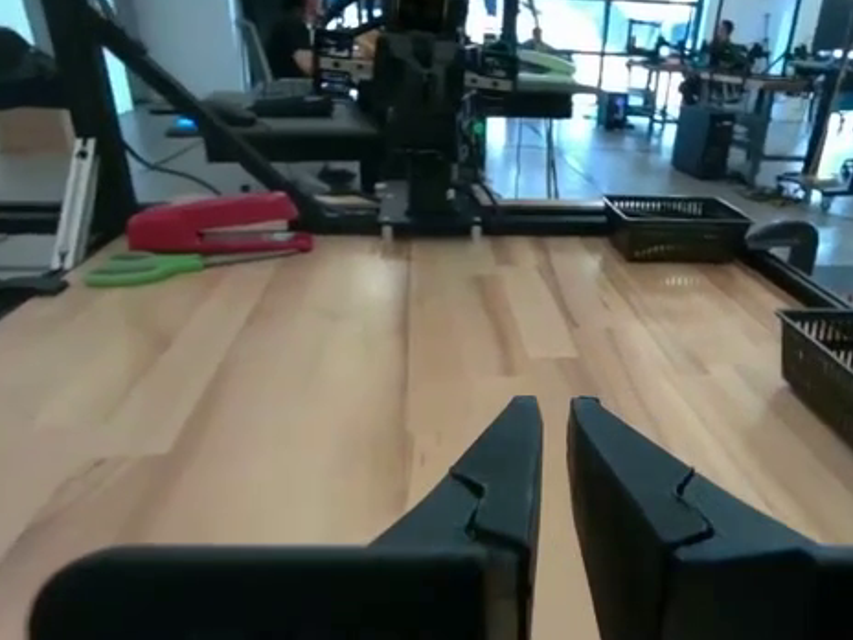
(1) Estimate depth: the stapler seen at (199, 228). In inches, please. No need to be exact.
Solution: 25 inches
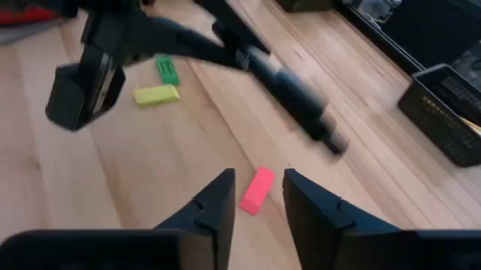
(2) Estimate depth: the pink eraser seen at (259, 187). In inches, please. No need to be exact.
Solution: 10 inches
